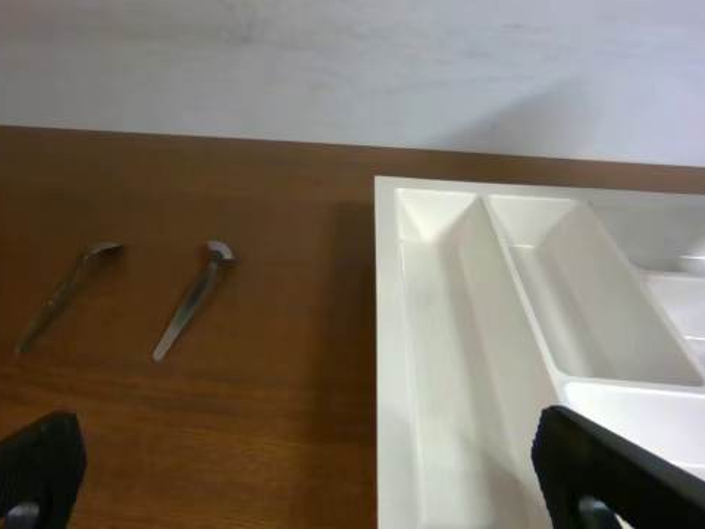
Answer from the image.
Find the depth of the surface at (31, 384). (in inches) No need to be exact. 11 in.
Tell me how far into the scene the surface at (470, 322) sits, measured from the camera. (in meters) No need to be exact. 0.36 m.
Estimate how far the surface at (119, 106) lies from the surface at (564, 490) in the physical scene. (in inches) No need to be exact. 26 in.
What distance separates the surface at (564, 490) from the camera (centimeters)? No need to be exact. 9 cm.
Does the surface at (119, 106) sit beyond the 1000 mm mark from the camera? No.
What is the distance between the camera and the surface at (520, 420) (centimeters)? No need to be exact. 27 cm.
